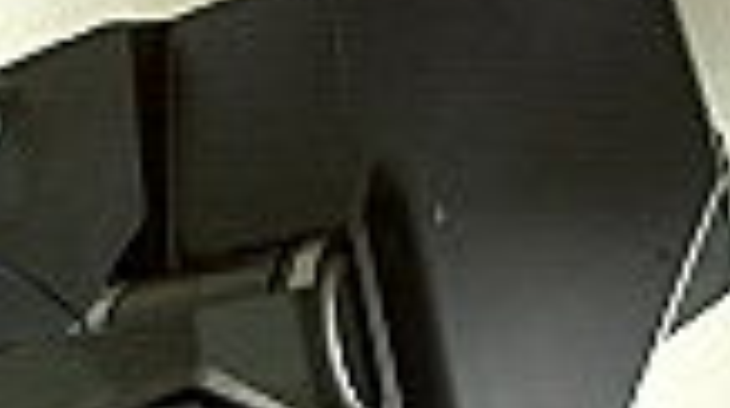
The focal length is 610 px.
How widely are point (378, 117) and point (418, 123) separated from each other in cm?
2.9

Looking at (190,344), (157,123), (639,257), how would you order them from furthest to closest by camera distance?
(157,123) → (639,257) → (190,344)

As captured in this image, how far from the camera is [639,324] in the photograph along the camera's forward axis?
0.361 metres

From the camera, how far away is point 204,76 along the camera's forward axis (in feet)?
1.780

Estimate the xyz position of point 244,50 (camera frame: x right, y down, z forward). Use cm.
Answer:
(-10.4, -13.4, 53.1)

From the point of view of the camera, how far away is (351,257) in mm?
370

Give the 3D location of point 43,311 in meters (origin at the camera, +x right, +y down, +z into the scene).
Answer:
(-0.274, 0.092, 0.526)

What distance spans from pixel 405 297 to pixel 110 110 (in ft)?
1.012

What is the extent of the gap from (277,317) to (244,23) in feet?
1.036

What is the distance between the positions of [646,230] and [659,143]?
0.056 m

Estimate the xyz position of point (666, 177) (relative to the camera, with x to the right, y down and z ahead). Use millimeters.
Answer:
(187, -17, 369)

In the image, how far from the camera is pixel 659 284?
0.361m

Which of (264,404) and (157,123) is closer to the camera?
(264,404)

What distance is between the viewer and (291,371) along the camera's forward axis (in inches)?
12.47

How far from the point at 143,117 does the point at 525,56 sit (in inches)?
12.60

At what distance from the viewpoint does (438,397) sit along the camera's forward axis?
1.259 feet

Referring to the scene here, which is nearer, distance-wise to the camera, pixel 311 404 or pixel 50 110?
pixel 311 404

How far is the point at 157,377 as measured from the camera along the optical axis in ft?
0.759

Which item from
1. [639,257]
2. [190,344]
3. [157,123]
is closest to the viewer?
[190,344]

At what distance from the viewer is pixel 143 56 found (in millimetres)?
537

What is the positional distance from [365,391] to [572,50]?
25.5 centimetres

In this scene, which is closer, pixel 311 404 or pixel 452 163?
pixel 311 404

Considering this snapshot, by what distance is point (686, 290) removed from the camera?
1.205ft
